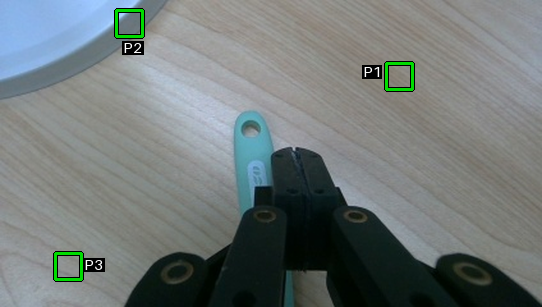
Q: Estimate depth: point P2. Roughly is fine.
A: 127 millimetres
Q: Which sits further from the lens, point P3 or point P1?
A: Point P1
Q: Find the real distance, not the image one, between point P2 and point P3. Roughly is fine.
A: 107 millimetres
